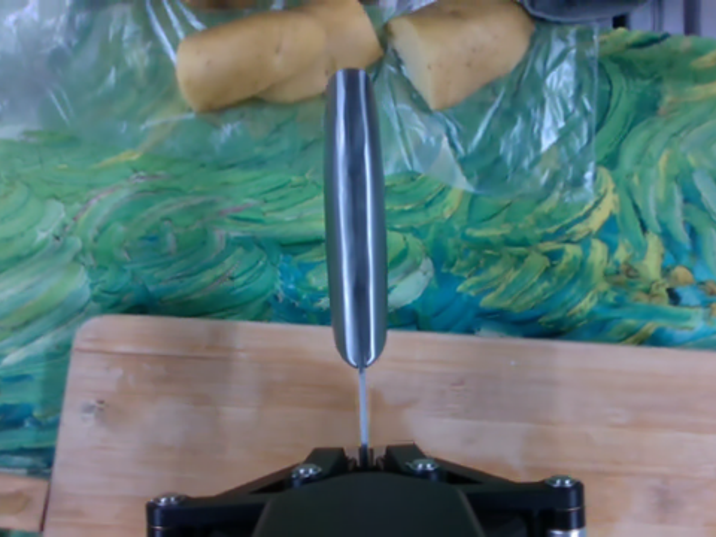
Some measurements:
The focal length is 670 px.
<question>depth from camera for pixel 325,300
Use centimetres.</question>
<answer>33.3 centimetres.</answer>
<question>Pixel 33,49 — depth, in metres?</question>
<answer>Pixel 33,49 sits about 0.347 metres away.</answer>
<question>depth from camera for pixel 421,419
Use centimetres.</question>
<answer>Estimated at 30.8 centimetres.</answer>
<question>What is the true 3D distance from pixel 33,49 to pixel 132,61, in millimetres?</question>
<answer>My estimate is 46 millimetres.</answer>
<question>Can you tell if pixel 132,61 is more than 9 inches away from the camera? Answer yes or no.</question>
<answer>yes</answer>
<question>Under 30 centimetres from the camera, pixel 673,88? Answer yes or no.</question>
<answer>no</answer>
